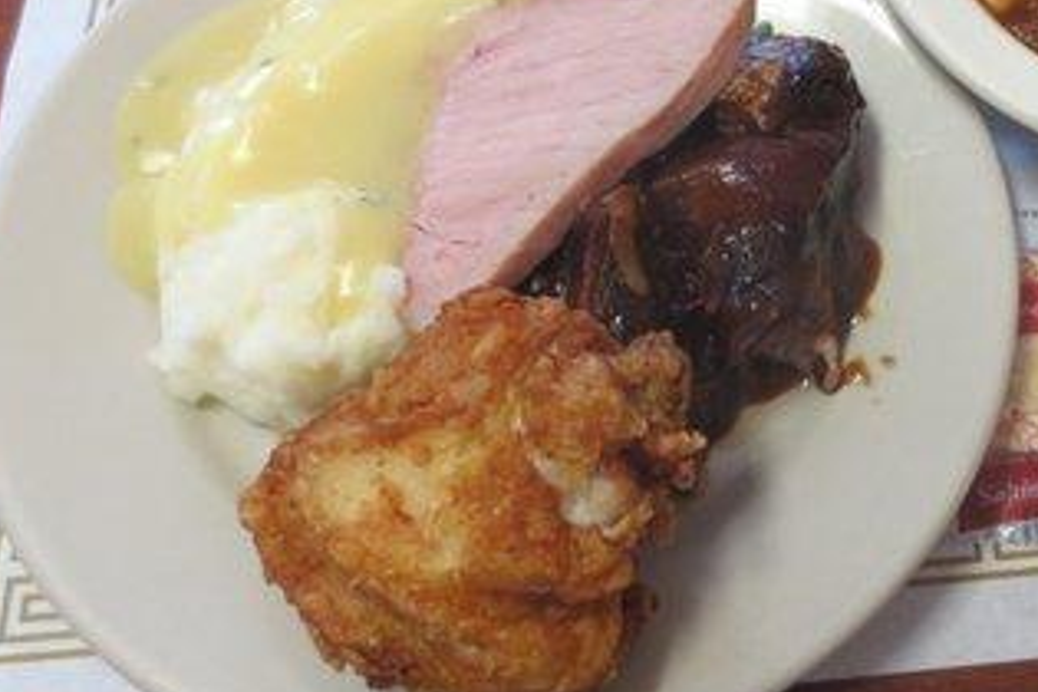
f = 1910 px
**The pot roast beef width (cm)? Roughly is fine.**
Approximately 7 centimeters.

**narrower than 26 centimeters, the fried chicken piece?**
Yes.

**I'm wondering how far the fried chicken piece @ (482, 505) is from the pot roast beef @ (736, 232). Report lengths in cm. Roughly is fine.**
Best guess: 11 centimeters.

